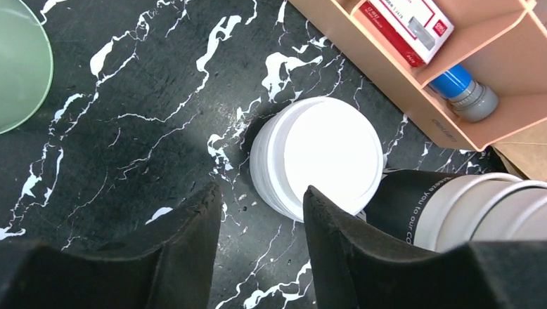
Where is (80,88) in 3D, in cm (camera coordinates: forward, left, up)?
(20.8, 13.6, 4.7)

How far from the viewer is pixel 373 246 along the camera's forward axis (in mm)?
75

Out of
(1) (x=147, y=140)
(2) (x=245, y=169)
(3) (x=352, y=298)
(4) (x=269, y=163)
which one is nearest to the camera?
(3) (x=352, y=298)

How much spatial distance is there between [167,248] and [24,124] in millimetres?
198

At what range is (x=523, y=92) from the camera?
0.827 ft

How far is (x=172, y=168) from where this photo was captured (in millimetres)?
231

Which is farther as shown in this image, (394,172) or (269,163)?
(394,172)

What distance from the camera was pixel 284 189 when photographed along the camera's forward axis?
19.6cm

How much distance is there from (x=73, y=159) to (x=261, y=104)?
0.473ft

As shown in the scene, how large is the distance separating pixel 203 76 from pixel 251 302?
7.60 inches

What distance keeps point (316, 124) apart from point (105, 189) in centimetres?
16.0

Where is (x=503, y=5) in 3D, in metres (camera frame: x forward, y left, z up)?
(0.202, -0.152, 0.098)

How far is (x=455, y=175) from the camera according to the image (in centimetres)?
19.6

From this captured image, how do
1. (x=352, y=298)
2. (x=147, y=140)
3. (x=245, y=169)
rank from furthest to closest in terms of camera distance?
(x=245, y=169), (x=147, y=140), (x=352, y=298)

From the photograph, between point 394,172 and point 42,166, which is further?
point 394,172

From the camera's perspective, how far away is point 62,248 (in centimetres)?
21.6

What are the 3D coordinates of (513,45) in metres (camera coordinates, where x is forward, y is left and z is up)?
(0.222, -0.174, 0.079)

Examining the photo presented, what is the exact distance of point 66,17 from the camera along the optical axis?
7.92 inches

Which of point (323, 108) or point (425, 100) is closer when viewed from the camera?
point (323, 108)

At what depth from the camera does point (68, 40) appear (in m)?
0.203

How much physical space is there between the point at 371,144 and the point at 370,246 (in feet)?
0.489

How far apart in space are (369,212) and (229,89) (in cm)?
14.6

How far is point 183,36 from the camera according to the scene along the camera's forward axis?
0.223m
